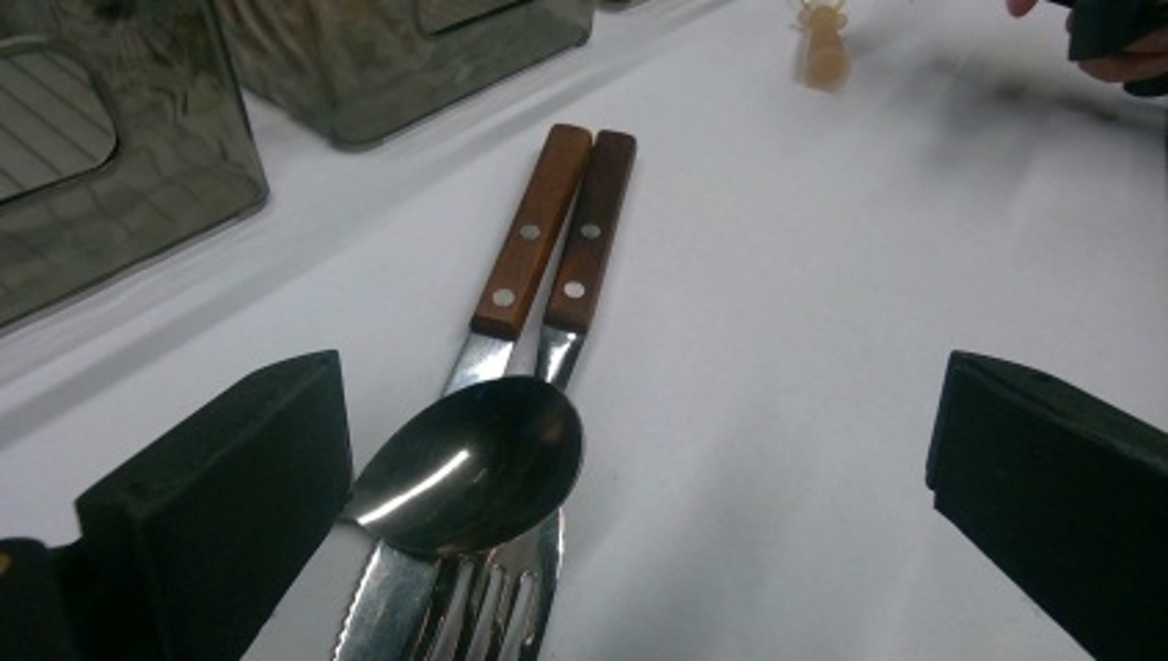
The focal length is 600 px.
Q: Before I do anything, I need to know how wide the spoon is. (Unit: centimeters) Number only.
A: 4.8
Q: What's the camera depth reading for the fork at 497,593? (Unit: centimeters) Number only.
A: 11.8
